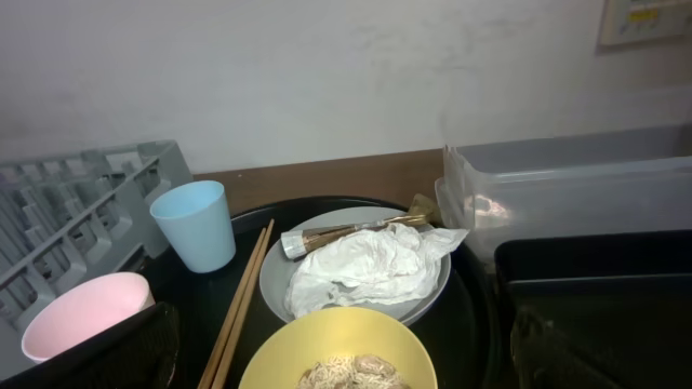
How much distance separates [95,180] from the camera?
52.2 cm

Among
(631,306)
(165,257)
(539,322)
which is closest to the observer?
(539,322)

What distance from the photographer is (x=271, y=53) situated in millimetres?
560

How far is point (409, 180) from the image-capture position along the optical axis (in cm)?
52.8

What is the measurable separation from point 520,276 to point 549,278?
0.086ft

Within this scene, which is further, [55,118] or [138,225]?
[55,118]

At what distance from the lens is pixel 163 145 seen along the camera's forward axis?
1.728 ft

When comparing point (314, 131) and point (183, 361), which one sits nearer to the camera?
point (183, 361)

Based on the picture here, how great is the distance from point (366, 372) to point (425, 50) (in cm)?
47.8

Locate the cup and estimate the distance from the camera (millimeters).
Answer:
(197, 225), 355 millimeters

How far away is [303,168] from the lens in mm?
628

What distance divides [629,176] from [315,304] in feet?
0.94

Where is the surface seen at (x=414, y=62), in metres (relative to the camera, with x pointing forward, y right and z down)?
(0.557, 0.114, -0.209)

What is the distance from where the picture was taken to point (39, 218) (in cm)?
49.3

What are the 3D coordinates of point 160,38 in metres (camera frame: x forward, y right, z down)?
(0.553, -0.290, -0.246)

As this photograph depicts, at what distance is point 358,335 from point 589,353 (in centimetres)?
18.5

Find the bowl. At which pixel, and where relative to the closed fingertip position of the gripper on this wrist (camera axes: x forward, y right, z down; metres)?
(336,351), offset (0.148, -0.004, 0.075)

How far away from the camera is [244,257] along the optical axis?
0.41 m

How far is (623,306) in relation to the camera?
0.28 meters
